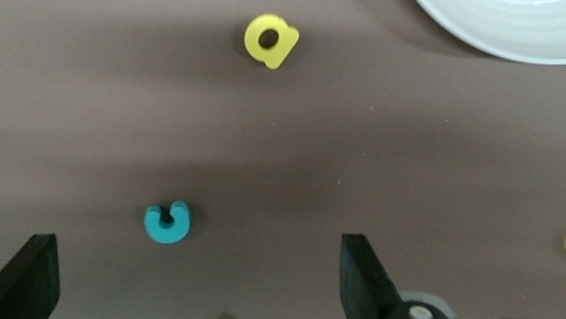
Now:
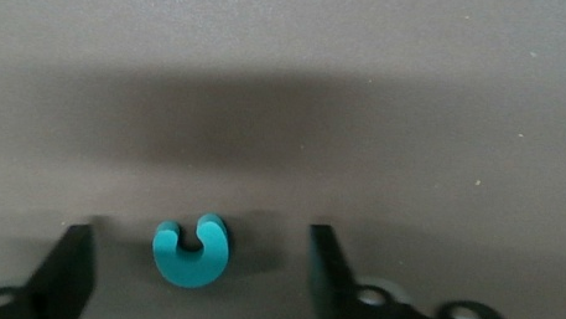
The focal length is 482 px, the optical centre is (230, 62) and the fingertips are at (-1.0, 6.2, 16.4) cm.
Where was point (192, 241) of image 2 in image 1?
[168, 217]
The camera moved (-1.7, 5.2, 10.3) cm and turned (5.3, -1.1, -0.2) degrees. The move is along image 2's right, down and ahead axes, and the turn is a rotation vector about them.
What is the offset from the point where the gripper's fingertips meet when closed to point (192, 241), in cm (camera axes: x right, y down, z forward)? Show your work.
Same point in image 1: (168, 217)
Lens distortion: small
Corrected for the turn = (168, 217) rotated by (-5.3, 1.1, 0.2) degrees = (175, 267)
Disparity in y = 267 - 241 = 26 px
Pixels from centre = 267 - 62 = 205 px
Depth = (focal length * move down - pixels from centre * move ahead) / disparity = (482 * 5.2 - 205 * 10.3) / 26 = (2506.4 - 2111.5) / 26 = 394.9 / 26 = 15.2 cm
Right of the camera = (x - centre x) * depth / focal length = (192 - 230) * 15.2 / 482 = -1.2 cm
Down from the camera = (y - centre y) * depth / focal length = (241 - 62) * 15.2 / 482 = 5.6 cm
From the fingertips = (right, down, depth) - fingertips = (-1.2, 5.6, 15.2) - (-1.0, 6.2, 16.4) = (-0.2, -0.6, -1.2) cm
Between the fingers? yes
